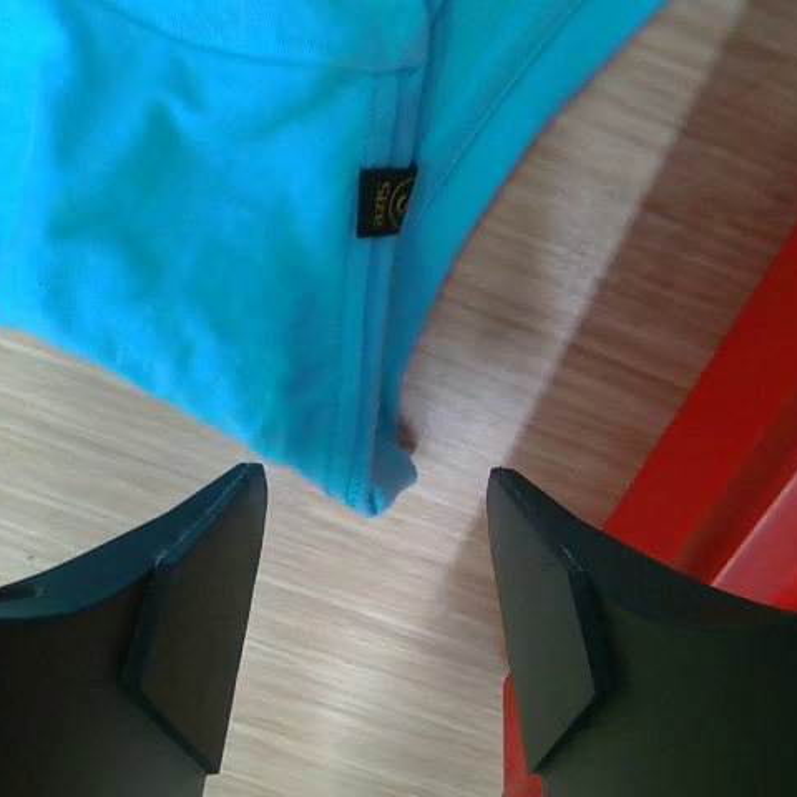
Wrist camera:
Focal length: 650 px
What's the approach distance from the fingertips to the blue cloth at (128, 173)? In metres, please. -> About 0.044 metres
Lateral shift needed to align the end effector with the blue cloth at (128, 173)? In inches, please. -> 2.1 inches to the left
